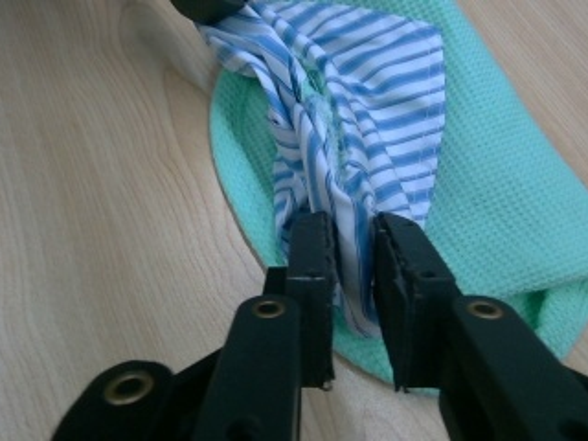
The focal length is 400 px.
Say whether point (414, 329) is located less than 9.3 cm from the camera that shot this.
[A] Yes
[B] No
A
Estimate depth: the fabric at (361, 118).
[A] 13.5 cm
[B] 19.3 cm
[C] 27.4 cm
A
What distance is there between point (513, 423) and the fabric at (361, 118)?
[A] 10.7 cm
[B] 5.9 cm
A
Which one is less deep in the scene, point (513, 423) or point (300, 307)?
[A] point (513, 423)
[B] point (300, 307)
A
Which has the larger distance to the camera, point (237, 204) or point (443, 340)?
[A] point (237, 204)
[B] point (443, 340)
A
Distance from camera to point (103, 410): does it exceed 2 cm?
[A] No
[B] Yes
B
how far away is point (74, 215) from the camera in this shot
[A] 7.5 cm
[B] 14.3 cm
B
